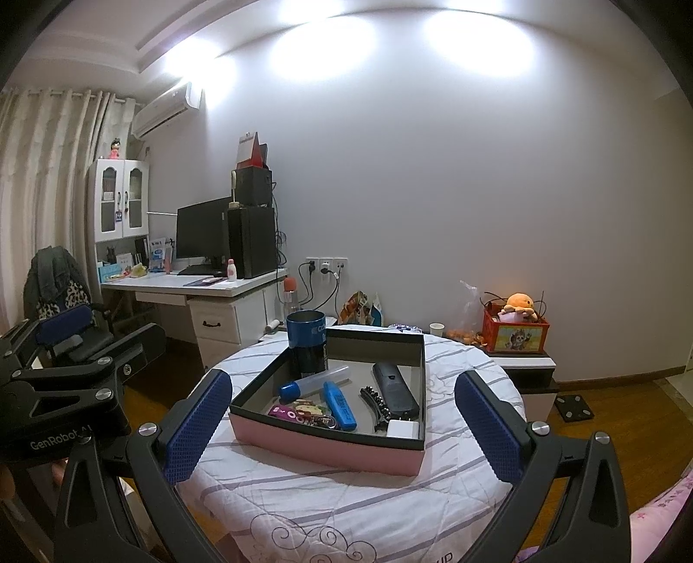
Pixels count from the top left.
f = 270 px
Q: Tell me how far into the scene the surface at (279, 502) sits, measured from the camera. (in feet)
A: 0.6 feet
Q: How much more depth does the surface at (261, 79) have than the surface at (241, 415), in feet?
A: 3.2 feet
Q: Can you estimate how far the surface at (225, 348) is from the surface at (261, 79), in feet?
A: 5.4 feet
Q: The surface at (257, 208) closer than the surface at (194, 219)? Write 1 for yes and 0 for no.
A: 1
